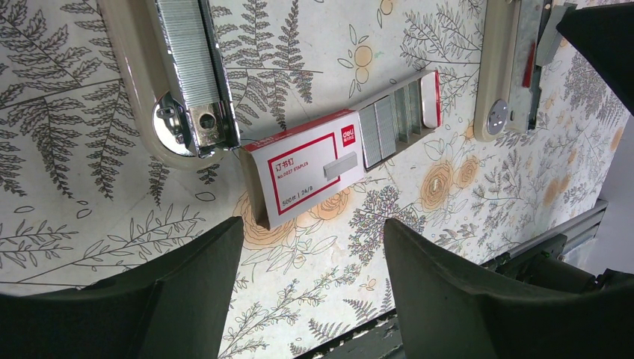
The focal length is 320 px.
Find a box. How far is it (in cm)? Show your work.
Position in the image: (302, 164)
Edge pixels: (292, 128), (320, 202)
Apparent size = √((320 - 292)² + (202 - 128)²) = 79 px
Actual size ≈ 4.0 cm
Depth = focal length × actual size / apparent size = 320 × 4.0 / 79 = 16.2 cm
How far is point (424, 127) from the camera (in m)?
0.208
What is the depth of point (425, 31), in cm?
19.4
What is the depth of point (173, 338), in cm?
7.8
